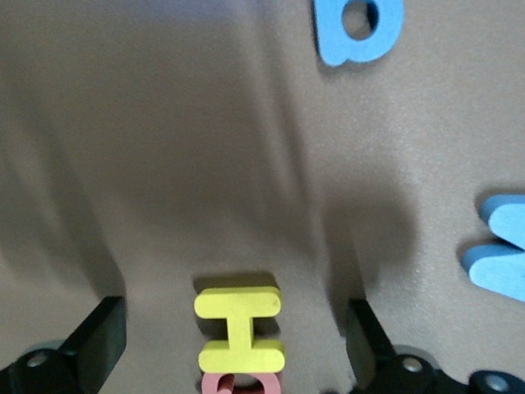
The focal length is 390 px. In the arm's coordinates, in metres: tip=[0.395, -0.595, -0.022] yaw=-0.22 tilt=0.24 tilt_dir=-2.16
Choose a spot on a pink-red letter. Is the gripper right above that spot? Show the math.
Pink-red letter: pixel (243, 391)
Going straight down, the gripper lands at: (236, 319)
Gap right in the image ≈ 0.004 m
Gap up in the image ≈ -0.025 m
Image right, in the arm's axes = (cos(yaw), sin(yaw)) = (cos(-0.22), sin(-0.22)) = (0.976, -0.218)
Image up, in the arm's axes = (-sin(yaw), cos(yaw)) = (0.218, 0.976)
Move = gap right · image right + gap up · image up = 0.004 · (0.976, -0.218) + (-0.025) · (0.218, 0.976) = (-0.002, -0.025) m
Target = tip + move = (0.395, -0.595) + (-0.002, -0.025) = (0.393, -0.620) m
Distance to move = √((-0.002)² + (-0.025)²) = 0.025 m
Lined up (within 0.02 m)? 0.025 ≥ 0.02, so no
